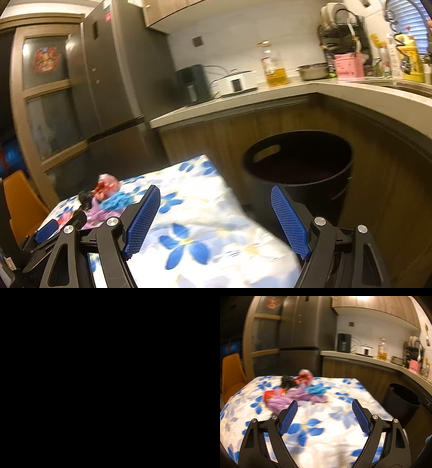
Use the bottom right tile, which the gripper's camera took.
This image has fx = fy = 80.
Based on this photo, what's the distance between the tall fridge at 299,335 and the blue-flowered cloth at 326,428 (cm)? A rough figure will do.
99 centimetres
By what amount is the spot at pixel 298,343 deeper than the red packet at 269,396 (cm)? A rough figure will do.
68 centimetres
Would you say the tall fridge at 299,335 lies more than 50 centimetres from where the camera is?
yes
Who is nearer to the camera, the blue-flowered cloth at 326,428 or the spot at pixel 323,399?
the blue-flowered cloth at 326,428
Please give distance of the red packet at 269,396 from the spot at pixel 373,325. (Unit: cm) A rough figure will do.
161 centimetres
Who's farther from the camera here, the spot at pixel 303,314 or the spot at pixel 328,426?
the spot at pixel 303,314
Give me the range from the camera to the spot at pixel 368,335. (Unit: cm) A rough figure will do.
107 centimetres
